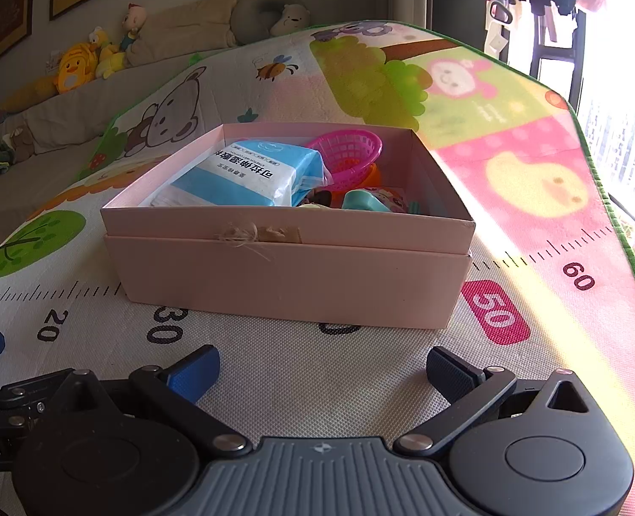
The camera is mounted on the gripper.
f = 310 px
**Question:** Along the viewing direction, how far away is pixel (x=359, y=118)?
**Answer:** 42.7 centimeters

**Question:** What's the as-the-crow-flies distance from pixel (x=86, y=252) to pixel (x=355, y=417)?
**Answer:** 26.6 centimeters

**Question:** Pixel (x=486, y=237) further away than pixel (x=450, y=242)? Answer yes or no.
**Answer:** yes

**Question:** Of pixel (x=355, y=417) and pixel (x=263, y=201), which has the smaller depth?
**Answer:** pixel (x=355, y=417)

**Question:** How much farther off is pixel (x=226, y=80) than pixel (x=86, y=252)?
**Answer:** 30.5 centimeters

